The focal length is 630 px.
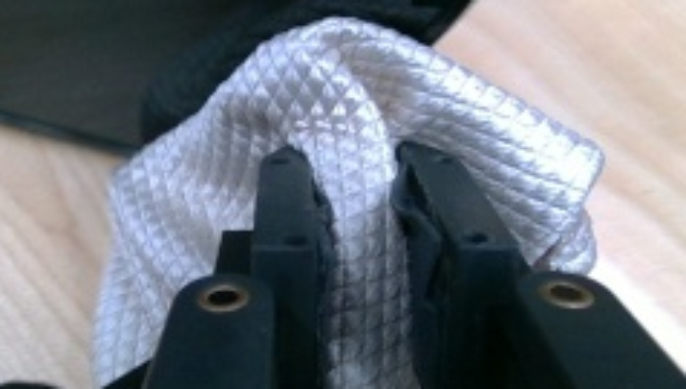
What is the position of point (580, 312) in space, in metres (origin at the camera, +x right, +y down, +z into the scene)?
(0.025, 0.012, 0.068)

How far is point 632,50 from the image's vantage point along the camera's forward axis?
7.36 inches

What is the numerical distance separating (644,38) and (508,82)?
0.051m

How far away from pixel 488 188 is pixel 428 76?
0.070 ft

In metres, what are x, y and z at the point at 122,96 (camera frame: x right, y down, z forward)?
(-0.049, -0.022, 0.134)

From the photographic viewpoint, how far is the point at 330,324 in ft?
0.293

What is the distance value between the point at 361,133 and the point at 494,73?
0.086 metres

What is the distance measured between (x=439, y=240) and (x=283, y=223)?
0.020 m

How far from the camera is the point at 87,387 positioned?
4.31 inches

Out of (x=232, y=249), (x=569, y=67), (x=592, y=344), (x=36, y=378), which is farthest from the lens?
(x=569, y=67)

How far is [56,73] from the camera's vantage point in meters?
0.135

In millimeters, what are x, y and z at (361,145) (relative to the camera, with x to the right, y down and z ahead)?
(3, -8, 97)

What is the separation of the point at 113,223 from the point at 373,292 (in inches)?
2.40

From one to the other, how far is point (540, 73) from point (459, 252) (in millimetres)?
115

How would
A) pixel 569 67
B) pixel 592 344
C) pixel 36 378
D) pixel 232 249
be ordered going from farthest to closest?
pixel 569 67
pixel 36 378
pixel 232 249
pixel 592 344

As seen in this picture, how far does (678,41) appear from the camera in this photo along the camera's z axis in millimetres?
193

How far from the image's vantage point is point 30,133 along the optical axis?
0.132m

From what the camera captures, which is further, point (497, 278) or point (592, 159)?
point (592, 159)

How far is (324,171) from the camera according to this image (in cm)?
9.6

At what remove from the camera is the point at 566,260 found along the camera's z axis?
109 millimetres

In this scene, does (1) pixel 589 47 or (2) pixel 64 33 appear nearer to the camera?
(2) pixel 64 33

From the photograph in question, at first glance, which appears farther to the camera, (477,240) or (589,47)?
(589,47)

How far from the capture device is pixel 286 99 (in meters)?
0.096
